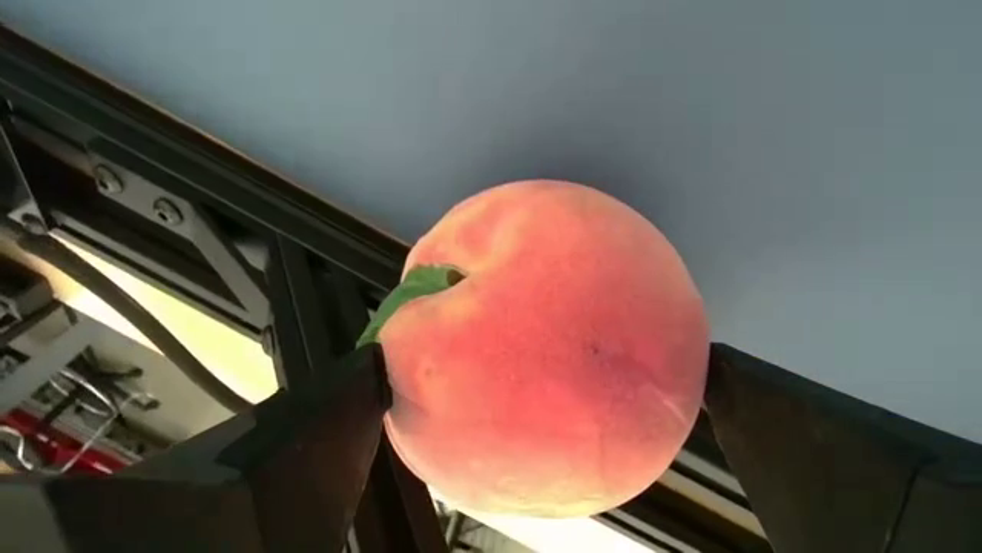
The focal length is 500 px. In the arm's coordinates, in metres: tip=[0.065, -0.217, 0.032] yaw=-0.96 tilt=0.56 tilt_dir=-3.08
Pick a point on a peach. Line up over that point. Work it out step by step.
Peach: at (547, 352)
Spot straight below the gripper: (540, 368)
Error right in the image: about 0.002 m
Error up in the image: about 0.017 m
Image right, in the arm's axes = (cos(yaw), sin(yaw)) = (cos(-0.96), sin(-0.96)) = (0.574, -0.819)
Image up, in the arm's axes = (-sin(yaw), cos(yaw)) = (0.819, 0.574)
Move = error right * image right + error up * image up = 0.002 * (0.574, -0.819) + 0.017 * (0.819, 0.574) = (0.015, 0.008) m
Target = tip + move = (0.065, -0.217) + (0.015, 0.008) = (0.080, -0.209) m
Distance to move = sqrt(0.015^2 + 0.008^2) = 0.017 m
Lined up to begin with (within 0.02 m)? 0.017 < 0.02, so yes
